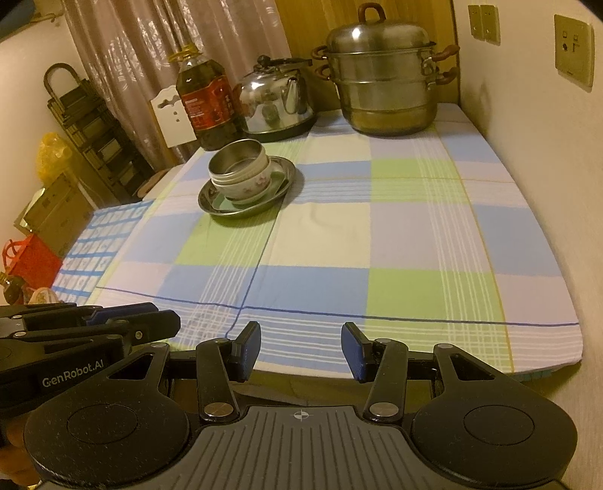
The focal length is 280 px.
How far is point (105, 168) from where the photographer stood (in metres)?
1.864

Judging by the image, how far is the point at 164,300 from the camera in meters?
0.436

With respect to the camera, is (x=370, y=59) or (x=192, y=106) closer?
(x=370, y=59)

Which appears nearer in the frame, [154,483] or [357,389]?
[154,483]

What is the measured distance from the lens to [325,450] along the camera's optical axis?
0.045m

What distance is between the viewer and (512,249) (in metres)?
0.328

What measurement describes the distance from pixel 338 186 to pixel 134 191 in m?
2.325

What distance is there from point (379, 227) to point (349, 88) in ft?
1.253

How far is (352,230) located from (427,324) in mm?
194

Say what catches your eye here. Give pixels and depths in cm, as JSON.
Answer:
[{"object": "floral white bowl", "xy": [254, 185], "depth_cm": 51.2}, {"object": "steel plate", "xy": [205, 201], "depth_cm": 56.3}, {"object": "steel bowl", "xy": [236, 160], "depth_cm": 55.5}, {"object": "blue-checked cloth", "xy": [98, 241], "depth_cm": 125.5}]

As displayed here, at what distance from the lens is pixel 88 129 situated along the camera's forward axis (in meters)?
1.654

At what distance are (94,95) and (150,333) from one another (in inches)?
108.03

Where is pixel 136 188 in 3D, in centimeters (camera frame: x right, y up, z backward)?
(-148.9, 65.3, -219.5)

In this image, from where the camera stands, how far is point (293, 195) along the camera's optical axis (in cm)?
54.0

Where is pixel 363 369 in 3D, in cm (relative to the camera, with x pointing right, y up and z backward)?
(2.3, -3.9, -9.5)

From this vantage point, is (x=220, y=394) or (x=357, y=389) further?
(x=357, y=389)

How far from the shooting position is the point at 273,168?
23.99 inches

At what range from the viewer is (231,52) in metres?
1.402
